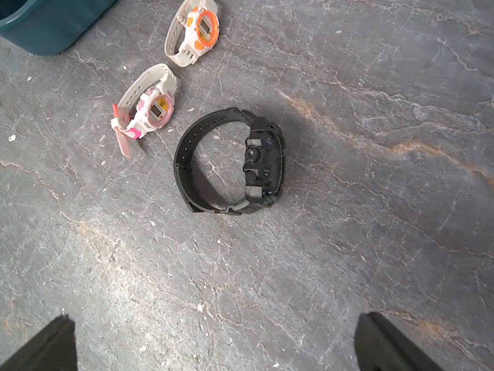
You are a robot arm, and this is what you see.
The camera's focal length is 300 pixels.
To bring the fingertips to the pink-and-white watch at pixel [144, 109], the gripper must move 0.057 m to the left, 0.020 m up and 0.168 m forward.
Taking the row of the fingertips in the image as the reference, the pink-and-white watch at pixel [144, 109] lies above it.
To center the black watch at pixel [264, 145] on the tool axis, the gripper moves 0.030 m to the right and 0.014 m up.
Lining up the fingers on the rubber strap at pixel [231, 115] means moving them 0.011 m to the right and 0.020 m up.
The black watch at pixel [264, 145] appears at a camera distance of 0.191 m.
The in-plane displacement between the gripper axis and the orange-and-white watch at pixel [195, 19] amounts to 0.018 m to the left and 0.078 m up.
